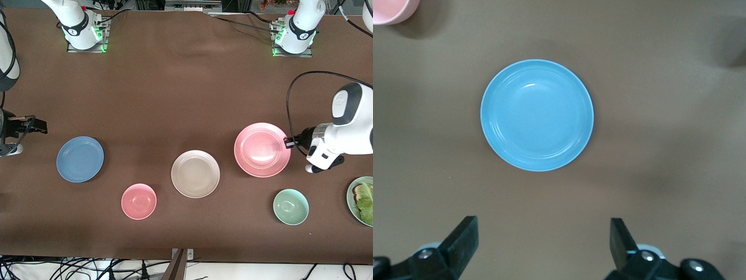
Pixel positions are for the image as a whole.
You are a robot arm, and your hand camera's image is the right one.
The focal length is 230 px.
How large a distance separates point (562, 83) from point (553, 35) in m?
0.081

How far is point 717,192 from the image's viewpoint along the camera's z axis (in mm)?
448

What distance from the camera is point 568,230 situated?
0.485 metres

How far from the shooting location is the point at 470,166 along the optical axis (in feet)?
1.486

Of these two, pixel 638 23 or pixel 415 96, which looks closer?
pixel 638 23

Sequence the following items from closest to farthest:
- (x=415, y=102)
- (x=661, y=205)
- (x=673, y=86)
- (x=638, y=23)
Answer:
(x=638, y=23) < (x=673, y=86) < (x=415, y=102) < (x=661, y=205)

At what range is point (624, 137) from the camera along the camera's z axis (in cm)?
42.4

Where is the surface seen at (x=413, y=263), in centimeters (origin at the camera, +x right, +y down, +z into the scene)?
(-6.5, 5.4, 9.9)

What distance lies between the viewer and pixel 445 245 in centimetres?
11.4

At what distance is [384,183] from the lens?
1.545ft

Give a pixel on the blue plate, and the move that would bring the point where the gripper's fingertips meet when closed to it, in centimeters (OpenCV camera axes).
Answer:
(536, 116), offset (-3.3, -10.6, 25.1)

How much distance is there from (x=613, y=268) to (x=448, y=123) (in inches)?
18.63

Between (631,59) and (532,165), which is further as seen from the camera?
(532,165)

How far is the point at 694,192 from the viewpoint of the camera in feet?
1.475

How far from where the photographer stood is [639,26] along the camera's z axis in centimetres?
37.1

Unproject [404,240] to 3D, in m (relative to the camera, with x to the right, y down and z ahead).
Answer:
(-0.358, 0.228, 0.510)

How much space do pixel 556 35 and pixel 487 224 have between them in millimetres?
405

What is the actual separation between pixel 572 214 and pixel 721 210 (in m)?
0.307
